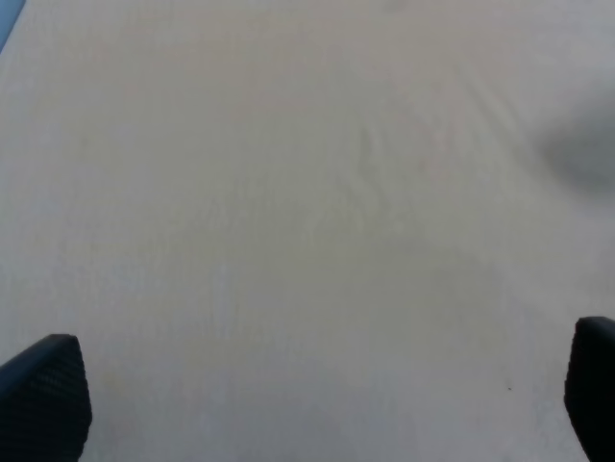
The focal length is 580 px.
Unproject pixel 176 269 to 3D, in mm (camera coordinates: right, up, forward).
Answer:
(-91, -26, 399)

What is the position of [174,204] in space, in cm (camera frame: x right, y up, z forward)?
(-9.9, 2.0, 42.8)

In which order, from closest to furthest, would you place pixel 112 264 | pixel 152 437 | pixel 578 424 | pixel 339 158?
pixel 578 424 < pixel 152 437 < pixel 112 264 < pixel 339 158

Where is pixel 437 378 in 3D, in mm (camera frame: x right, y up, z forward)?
(80, -91, 368)

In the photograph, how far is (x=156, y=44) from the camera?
1.696 ft

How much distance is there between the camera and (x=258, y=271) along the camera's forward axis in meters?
0.40

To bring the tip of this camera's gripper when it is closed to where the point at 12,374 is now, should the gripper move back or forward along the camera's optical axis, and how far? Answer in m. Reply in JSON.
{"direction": "back", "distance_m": 0.022}

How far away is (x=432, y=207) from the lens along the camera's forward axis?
439mm

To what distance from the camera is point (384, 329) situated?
1.260 feet

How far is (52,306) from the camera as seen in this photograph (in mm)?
380

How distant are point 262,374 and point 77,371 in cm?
25.5

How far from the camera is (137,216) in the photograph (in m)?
0.42

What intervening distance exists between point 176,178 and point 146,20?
7.19 inches

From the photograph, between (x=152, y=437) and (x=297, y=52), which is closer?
(x=152, y=437)

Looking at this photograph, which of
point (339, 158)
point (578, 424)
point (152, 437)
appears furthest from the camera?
point (339, 158)

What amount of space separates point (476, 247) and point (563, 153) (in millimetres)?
124

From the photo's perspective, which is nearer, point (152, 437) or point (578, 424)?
point (578, 424)

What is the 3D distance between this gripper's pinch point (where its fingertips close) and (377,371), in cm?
25.8

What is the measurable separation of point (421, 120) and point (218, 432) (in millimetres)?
291

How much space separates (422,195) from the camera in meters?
0.45

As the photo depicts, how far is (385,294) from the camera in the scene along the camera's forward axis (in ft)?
1.30

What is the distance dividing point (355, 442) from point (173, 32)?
382 mm

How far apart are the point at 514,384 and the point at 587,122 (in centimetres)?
24.8

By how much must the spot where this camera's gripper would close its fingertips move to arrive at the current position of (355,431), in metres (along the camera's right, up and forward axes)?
(0.023, -0.090, 0.228)

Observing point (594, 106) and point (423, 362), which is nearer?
point (423, 362)

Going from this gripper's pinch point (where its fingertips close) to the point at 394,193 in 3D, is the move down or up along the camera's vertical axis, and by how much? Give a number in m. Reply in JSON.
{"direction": "up", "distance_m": 0.057}

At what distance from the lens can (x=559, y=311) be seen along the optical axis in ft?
1.31
